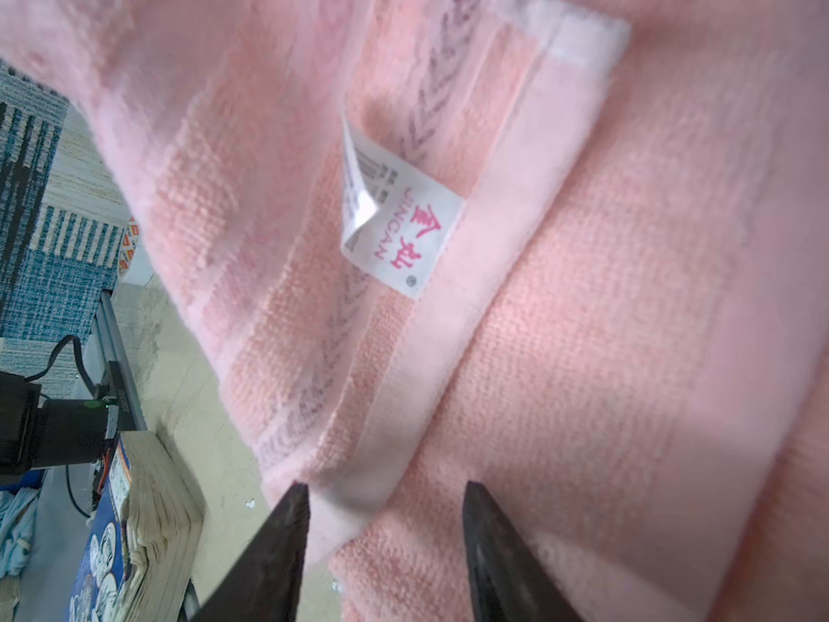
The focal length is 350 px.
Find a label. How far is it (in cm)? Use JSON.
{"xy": [400, 210], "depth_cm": 8.4}
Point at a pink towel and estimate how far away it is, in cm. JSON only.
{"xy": [594, 368], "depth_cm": 7.8}
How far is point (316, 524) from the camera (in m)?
0.102
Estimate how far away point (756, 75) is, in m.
0.067
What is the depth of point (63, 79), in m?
0.067
